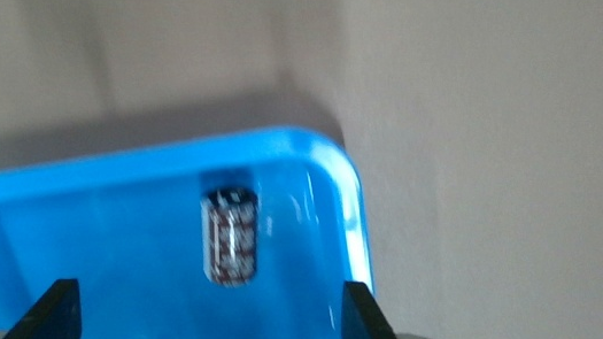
1. Verify: TCP axis passes within 2 cm of the capacitor. (Y/N)
Y
2. Please find the distance between the tray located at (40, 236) and the gripper's fingertips. Report lengths in centimeters.
about 15.7 cm
3. How far must the end effector move forward until its tips are level with the capacitor, in centimeters?
about 6.7 cm
